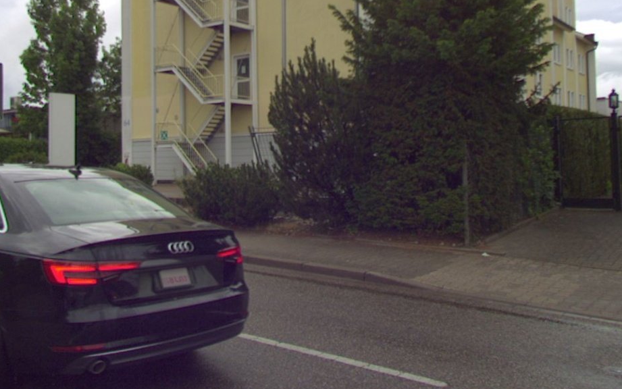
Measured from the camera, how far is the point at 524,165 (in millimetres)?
12495

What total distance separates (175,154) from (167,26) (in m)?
6.04

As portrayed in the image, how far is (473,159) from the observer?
34.5ft

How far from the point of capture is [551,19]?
1165cm

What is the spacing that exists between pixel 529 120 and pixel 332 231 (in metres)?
4.20

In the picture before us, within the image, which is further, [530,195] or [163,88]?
[163,88]

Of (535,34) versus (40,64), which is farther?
(40,64)

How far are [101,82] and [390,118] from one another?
106 ft

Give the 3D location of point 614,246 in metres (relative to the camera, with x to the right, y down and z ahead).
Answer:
(4.51, 0.72, 10.78)

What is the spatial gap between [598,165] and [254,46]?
15524 mm

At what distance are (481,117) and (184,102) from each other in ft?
72.8

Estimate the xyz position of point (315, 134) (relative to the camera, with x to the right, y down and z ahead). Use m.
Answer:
(0.05, -1.01, 11.57)

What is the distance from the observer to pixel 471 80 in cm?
1022

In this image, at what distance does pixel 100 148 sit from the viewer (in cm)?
3788

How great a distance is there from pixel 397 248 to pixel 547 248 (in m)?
2.18

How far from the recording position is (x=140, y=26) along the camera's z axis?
106 ft

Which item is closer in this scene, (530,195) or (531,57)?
(531,57)

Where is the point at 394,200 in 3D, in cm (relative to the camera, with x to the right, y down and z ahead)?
(131, 8, 1097)

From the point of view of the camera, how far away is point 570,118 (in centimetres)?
1543

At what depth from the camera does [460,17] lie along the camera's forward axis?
10.6 m

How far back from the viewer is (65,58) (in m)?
34.8

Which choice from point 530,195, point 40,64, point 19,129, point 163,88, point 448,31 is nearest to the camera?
point 448,31

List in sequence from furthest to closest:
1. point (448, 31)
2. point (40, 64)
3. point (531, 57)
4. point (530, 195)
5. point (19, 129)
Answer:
point (19, 129) > point (40, 64) > point (530, 195) > point (531, 57) > point (448, 31)
